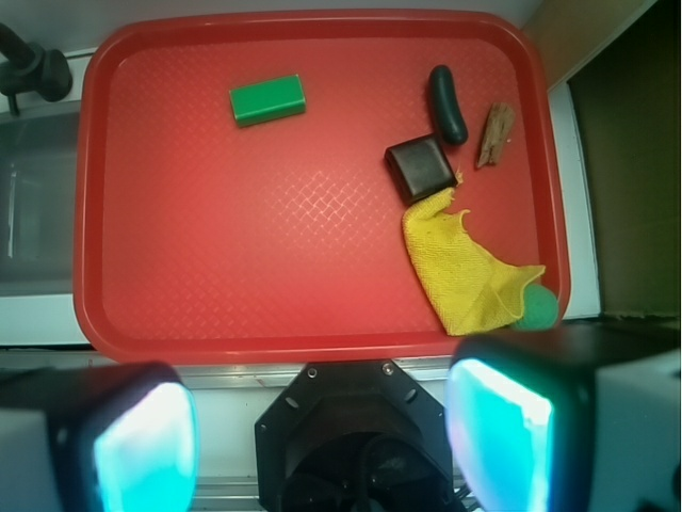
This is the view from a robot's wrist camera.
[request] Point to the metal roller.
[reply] I don't see a metal roller.
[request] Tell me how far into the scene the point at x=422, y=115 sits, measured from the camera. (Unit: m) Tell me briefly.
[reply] The camera is separated from the point at x=422, y=115 by 0.308 metres.
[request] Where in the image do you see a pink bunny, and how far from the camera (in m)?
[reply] I don't see any pink bunny in this image.
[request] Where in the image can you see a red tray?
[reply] x=101, y=213
